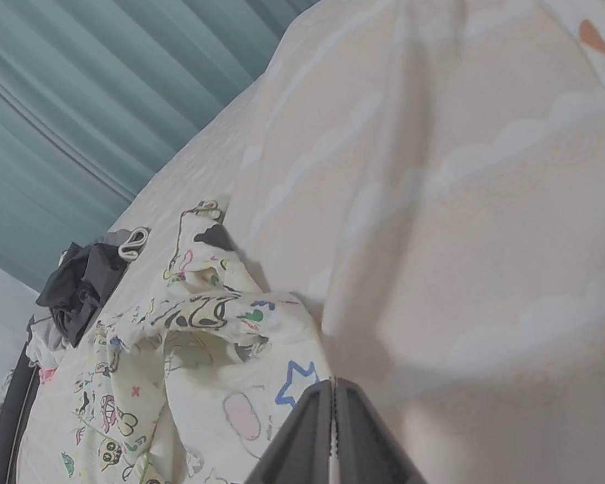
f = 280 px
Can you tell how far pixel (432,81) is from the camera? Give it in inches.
5.2in
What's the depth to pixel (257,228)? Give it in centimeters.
20.5cm
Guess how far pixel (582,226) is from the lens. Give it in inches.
3.2in
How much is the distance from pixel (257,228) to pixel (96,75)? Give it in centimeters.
161.9cm
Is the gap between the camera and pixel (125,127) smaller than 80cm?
No
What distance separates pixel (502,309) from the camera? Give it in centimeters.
8.9cm
